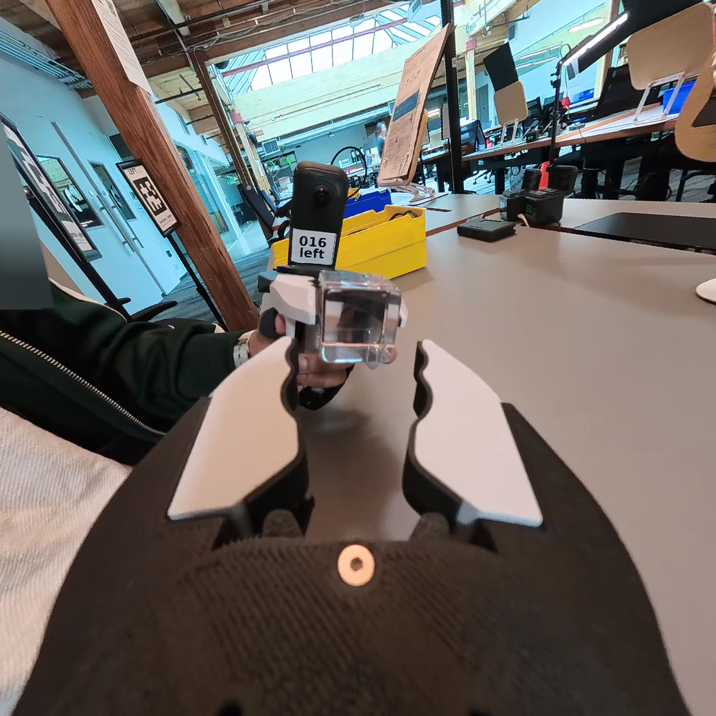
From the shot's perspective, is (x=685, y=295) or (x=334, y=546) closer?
(x=334, y=546)

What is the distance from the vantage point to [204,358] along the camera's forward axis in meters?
0.315

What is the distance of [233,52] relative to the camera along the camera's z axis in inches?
173.27

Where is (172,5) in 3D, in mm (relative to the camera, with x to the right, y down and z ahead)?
(-2257, -4285, 3647)

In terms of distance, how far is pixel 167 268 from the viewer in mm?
4934

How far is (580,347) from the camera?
11.24 inches

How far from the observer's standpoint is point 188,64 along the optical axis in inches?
173.36

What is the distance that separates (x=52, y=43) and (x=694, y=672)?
6.407 metres

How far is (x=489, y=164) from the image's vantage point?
8.784 feet

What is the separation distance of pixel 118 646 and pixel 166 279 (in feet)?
18.951

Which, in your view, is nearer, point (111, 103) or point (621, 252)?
point (621, 252)

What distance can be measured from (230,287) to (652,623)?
2.038m

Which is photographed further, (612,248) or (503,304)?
(612,248)

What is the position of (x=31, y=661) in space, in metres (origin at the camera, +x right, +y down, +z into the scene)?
(-0.176, 0.164, 0.162)

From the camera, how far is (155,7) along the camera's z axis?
378.0 cm

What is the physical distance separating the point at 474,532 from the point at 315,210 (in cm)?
25.6

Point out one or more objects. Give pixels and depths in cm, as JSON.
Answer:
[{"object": "desk", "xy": [542, 310], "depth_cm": 35.4}]

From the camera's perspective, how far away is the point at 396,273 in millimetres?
565
